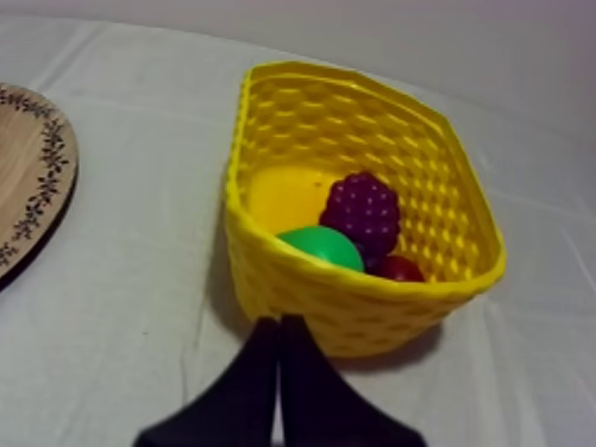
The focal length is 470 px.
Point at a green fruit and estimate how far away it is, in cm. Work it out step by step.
Position in the image: (321, 239)
Edge pixels: (295, 230), (361, 258)
Size in pixels = sqrt((361 - 295)^2 + (258 - 230)^2) = 72 px
True size: about 4.6 cm
Depth = focal length * true size / size in pixels = 470 * 4.6 / 72 = 30.0 cm
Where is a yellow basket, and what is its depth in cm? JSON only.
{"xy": [324, 120], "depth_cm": 40.0}
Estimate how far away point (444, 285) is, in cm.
23.1
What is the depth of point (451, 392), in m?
0.30
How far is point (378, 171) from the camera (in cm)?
42.2
